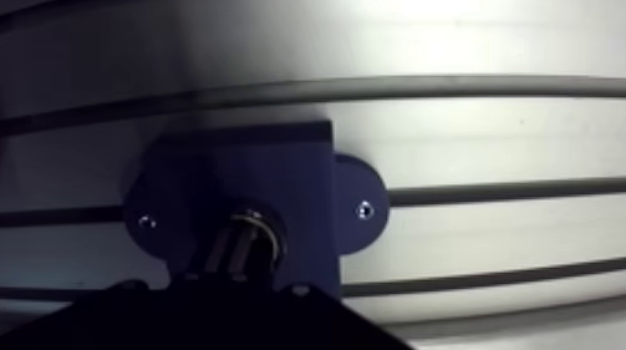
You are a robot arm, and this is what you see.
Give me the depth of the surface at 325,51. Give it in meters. 0.183
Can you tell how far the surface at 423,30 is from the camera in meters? 0.179
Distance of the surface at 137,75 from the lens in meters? 0.187
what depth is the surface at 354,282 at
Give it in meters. 0.225
